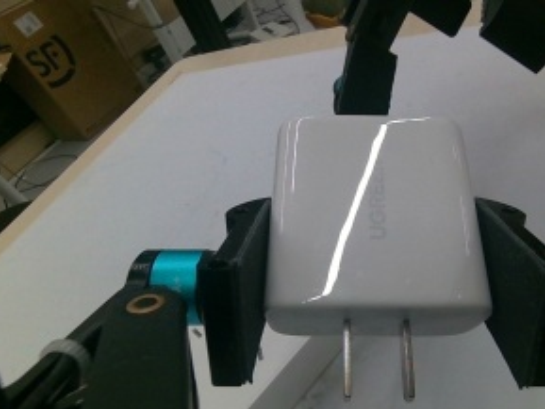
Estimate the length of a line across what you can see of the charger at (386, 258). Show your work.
Actual span ≈ 4.7 cm
Endpoints: (268, 258), (481, 258)
Apparent span = 481 - 268 = 213 px
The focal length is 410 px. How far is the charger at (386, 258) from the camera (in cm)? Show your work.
Distance = focal length · actual span / apparent span = 410 · 4.7 / 213 = 9.0 cm
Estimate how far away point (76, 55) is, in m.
2.148
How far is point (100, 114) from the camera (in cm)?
229.8
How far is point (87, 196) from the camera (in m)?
0.419
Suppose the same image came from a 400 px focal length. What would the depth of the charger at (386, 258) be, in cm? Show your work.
Distance = focal length · actual span / apparent span = 400 · 4.7 / 213 = 8.8 cm
